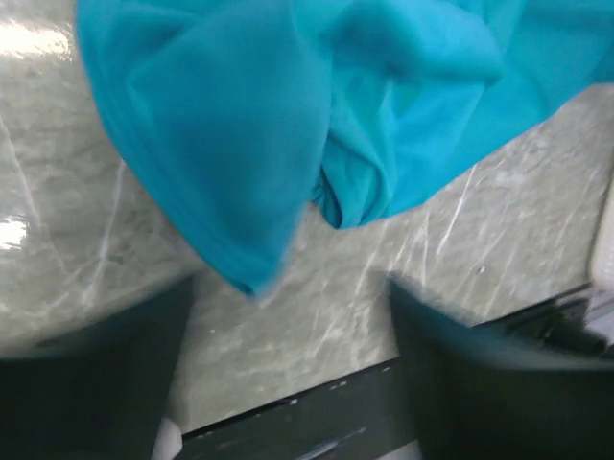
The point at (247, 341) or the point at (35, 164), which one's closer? point at (35, 164)
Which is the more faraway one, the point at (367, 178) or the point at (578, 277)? point at (578, 277)
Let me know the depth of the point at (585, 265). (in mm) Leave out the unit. 539
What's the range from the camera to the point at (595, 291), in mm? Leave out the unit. 578
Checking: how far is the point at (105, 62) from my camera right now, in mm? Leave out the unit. 177
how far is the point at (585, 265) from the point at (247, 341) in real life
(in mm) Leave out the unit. 520
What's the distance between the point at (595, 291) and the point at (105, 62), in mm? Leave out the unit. 700
